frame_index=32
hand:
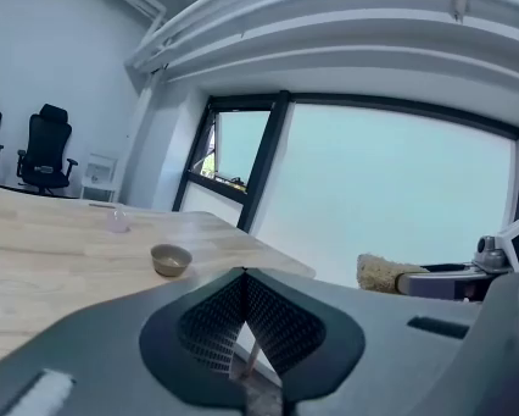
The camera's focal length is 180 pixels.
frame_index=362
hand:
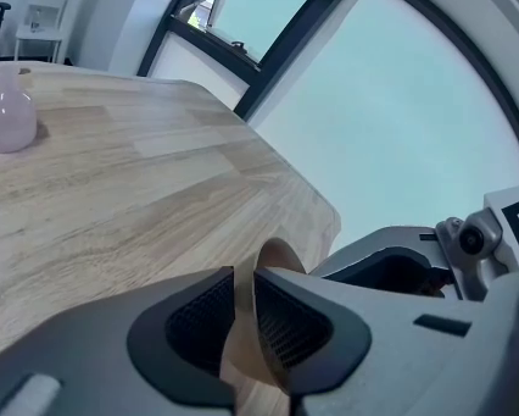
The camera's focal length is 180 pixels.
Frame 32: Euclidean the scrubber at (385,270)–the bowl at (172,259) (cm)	48
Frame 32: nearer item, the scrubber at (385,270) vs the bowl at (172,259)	scrubber
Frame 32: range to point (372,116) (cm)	100
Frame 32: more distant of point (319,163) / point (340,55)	point (319,163)
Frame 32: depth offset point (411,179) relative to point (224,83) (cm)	-49
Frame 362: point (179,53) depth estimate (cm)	93
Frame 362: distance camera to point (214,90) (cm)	96
